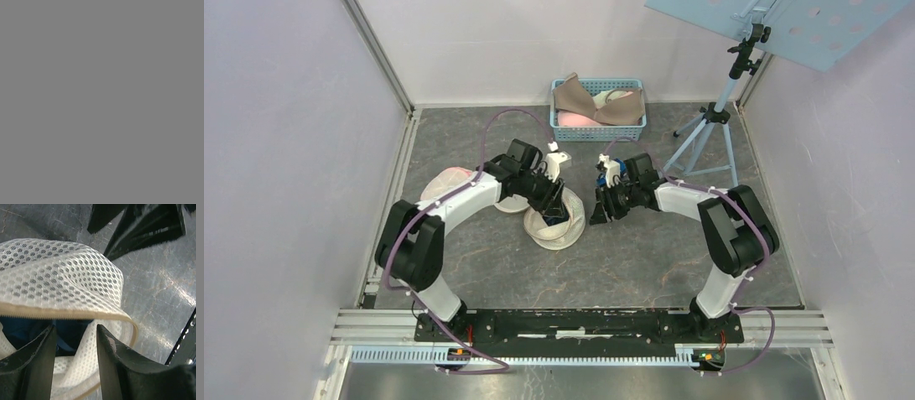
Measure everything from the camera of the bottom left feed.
<question>Does the dark blue bra at (23, 331) sit on the left-hand side of the gripper in this picture?</question>
<answer>yep</answer>
<question>Teleop check — nudging the hand 3cm forward, would it still be short of the dark blue bra at (23, 331)?</question>
<answer>nope</answer>
